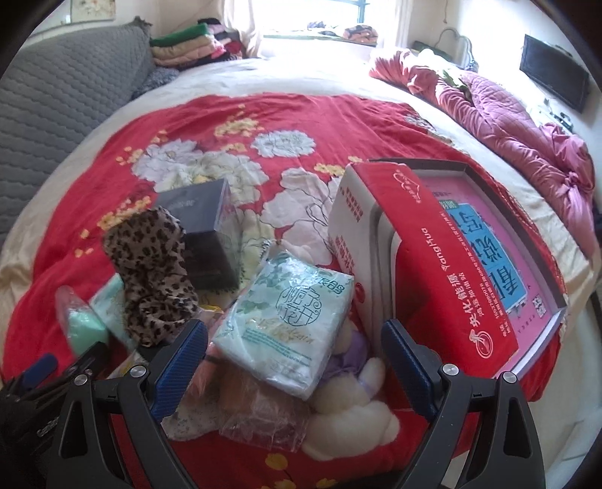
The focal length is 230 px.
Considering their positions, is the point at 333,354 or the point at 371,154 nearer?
the point at 333,354

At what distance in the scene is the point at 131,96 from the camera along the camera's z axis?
75.8 cm

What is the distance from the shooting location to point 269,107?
443 millimetres

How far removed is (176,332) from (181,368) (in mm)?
55

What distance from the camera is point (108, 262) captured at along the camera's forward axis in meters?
0.199

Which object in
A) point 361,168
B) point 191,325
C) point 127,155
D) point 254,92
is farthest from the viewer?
point 254,92

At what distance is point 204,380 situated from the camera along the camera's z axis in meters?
0.108

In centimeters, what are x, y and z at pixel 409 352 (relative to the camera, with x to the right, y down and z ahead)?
(4.6, 3.8, 8.0)

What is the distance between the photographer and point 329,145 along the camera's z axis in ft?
1.145

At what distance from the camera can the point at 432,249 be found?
121 millimetres

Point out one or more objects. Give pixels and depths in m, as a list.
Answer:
- tissue pack (290,320): 0.115 m
- red carton (424,263): 0.115 m
- white plush toy (349,418): 0.112 m
- dark box (207,230): 0.155 m
- leopard cloth (151,271): 0.141 m

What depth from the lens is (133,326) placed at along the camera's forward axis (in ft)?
0.404

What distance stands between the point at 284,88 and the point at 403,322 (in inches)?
29.39

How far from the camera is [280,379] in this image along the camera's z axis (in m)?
0.098

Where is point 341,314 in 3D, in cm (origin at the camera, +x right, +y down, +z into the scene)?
(2.4, 3.1, 12.3)

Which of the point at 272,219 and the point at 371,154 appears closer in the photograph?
the point at 272,219

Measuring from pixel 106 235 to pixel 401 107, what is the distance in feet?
2.323

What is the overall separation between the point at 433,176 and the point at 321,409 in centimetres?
34.9
